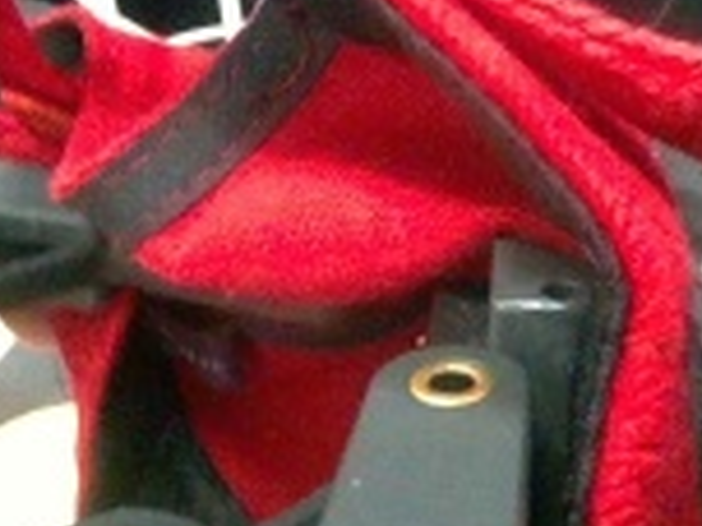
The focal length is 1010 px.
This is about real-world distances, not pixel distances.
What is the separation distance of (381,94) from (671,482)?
2.12 inches

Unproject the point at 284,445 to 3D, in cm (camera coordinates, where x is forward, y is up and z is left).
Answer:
(15.2, -2.6, 0.9)

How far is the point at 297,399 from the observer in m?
0.146

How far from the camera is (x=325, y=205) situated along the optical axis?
0.377 ft

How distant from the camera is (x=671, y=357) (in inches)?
2.99

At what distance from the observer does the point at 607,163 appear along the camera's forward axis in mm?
84

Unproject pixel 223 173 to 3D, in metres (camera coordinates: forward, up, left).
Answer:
(0.126, 0.011, 0.015)

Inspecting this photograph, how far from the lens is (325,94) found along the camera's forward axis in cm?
11.5

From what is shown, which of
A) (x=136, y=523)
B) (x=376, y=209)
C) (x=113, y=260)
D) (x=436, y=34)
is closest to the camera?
(x=136, y=523)

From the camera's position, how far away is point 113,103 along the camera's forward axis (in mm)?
151

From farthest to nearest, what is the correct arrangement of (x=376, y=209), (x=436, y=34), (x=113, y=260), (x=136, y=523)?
(x=113, y=260)
(x=376, y=209)
(x=436, y=34)
(x=136, y=523)

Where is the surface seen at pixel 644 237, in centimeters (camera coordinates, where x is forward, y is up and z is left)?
(7.9, 0.2, -2.4)

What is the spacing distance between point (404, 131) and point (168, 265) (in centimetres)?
3.6

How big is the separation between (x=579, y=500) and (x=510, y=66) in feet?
0.120

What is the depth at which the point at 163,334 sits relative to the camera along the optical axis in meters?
0.154

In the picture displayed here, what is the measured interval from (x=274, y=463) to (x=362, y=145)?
60mm

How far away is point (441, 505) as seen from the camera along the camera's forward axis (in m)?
0.062

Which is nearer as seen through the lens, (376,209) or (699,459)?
(699,459)

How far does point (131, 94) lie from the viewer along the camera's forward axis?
0.152 m

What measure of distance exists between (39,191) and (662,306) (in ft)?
0.305

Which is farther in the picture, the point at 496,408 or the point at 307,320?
the point at 307,320

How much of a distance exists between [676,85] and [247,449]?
9.5cm

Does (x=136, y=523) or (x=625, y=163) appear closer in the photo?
(x=136, y=523)
